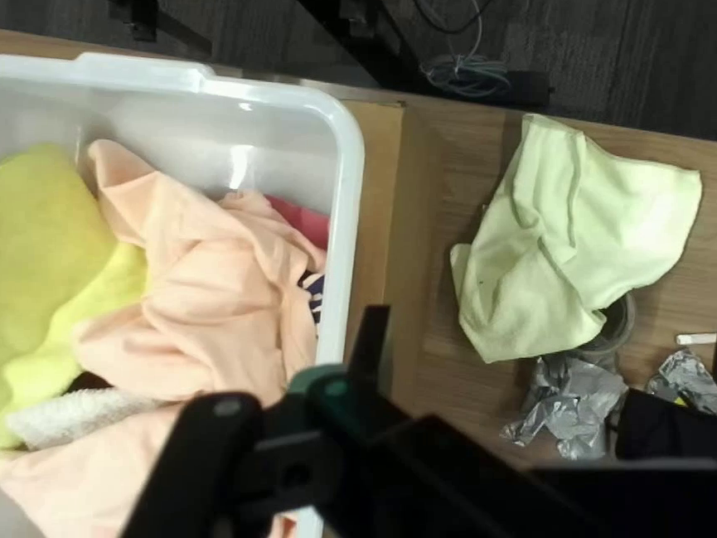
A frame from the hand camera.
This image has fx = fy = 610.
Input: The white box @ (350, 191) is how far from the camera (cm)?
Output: 33.7 centimeters
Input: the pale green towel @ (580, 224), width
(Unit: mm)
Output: 178 millimeters
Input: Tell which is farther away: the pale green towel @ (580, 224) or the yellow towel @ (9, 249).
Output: The pale green towel
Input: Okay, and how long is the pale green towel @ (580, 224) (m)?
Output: 0.251 meters
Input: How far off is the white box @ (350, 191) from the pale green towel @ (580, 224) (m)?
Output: 0.390 meters
